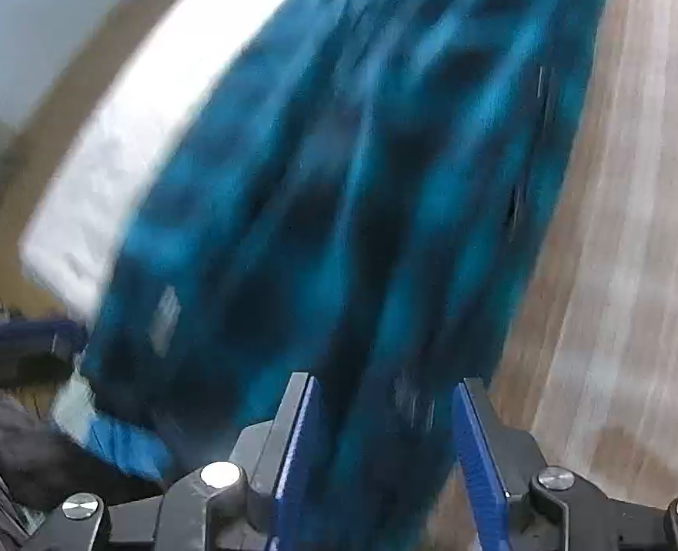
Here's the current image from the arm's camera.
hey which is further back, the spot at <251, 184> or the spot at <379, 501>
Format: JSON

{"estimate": "spot at <251, 184>"}

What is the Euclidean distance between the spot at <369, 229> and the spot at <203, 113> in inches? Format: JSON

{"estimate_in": 8.2}

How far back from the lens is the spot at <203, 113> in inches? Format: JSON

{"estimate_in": 13.2}

